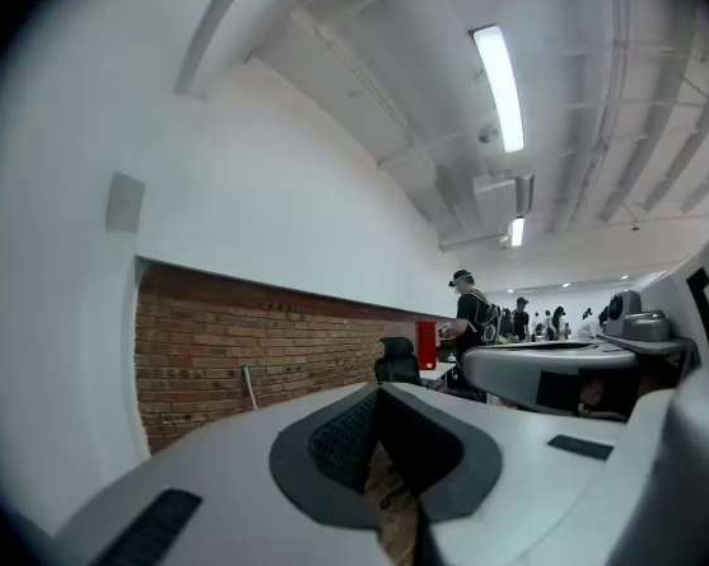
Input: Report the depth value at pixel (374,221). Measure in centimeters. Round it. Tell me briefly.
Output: Pixel (374,221) appears at a camera distance of 181 centimeters.
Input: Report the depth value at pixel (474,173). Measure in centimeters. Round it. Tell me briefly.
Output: Pixel (474,173) appears at a camera distance of 198 centimeters.
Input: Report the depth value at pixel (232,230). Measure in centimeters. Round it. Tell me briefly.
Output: Pixel (232,230) appears at a camera distance of 90 centimeters.
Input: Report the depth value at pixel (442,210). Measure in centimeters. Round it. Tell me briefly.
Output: Pixel (442,210) appears at a camera distance of 267 centimeters.
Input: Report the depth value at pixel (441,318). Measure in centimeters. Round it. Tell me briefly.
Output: Pixel (441,318) appears at a camera distance of 312 centimeters.
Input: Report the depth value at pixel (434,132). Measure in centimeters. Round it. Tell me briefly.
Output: Pixel (434,132) appears at a camera distance of 156 centimeters.
